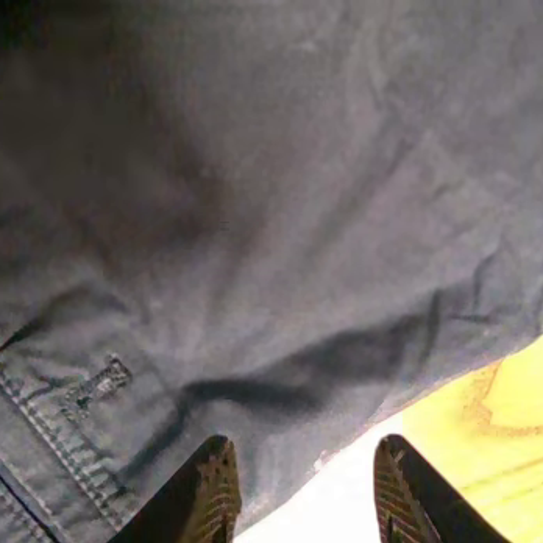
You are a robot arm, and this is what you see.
<question>Suppose you drive the end effector forward by 200mm. Would you still come up short of the fabric located at (x=194, y=219)? Return a boolean.</question>
<answer>False</answer>
<question>How far across, left or right, is the fabric located at (x=194, y=219) from the jaws?</question>
<answer>Left by 36mm.</answer>
<question>What vertical correction in the tool frame aligns the tool tip with the fabric located at (x=194, y=219)?</question>
<answer>Up by 17mm.</answer>
